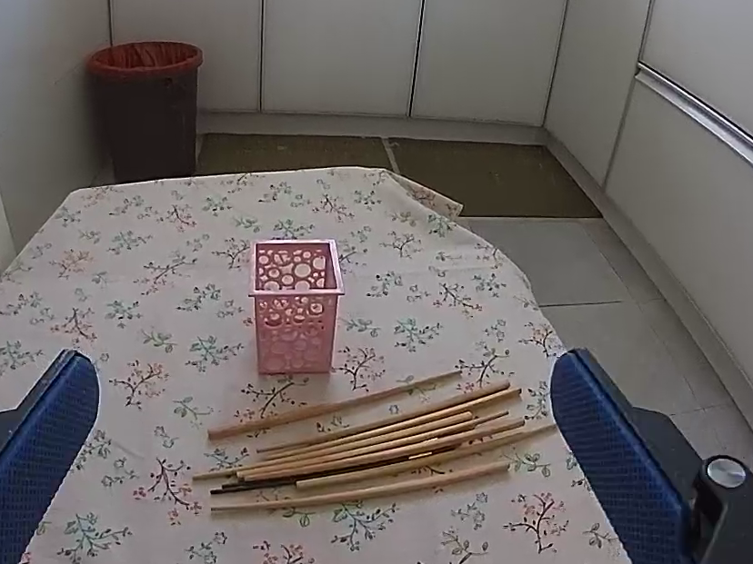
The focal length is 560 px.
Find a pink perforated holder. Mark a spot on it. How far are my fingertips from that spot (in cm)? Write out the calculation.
Where the fingertips would meet: at (327, 347), depth: about 13.1 cm
Pink perforated holder: at (294, 273), depth: about 51.2 cm
Ahead = object depth - fingertip depth = 51.2 - 13.1 = 38.1 cm
Right of the fingertips: about -3.1 cm
Down from the fingertips: about 3.1 cm
Total distance = sqrt(ahead^2 + right^2 + down^2) = sqrt(38.1^2 + (-3.1)^2 + 3.1^2) = 38.4 cm
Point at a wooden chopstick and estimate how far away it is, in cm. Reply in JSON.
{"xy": [360, 400], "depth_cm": 47.2}
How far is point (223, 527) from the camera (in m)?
0.356
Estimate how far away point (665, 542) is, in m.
0.062
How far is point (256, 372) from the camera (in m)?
0.497
